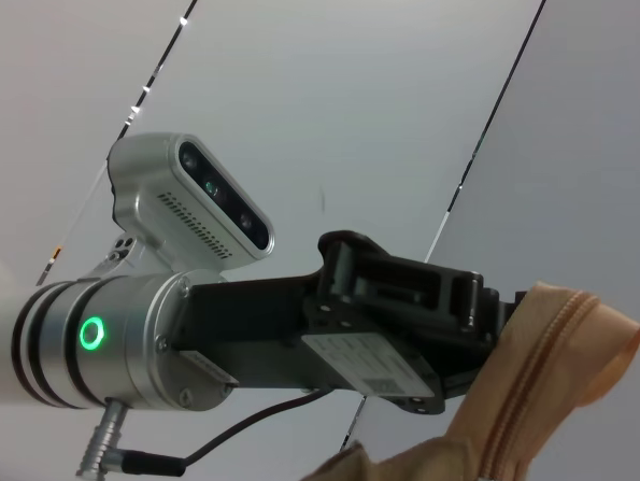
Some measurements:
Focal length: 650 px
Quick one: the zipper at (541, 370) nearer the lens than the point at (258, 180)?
yes
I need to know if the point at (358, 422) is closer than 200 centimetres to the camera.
yes
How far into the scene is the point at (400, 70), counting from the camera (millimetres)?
865 millimetres
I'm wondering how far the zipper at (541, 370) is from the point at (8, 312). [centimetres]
27.2 centimetres
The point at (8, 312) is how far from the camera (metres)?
0.352 metres
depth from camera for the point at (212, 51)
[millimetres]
748 millimetres
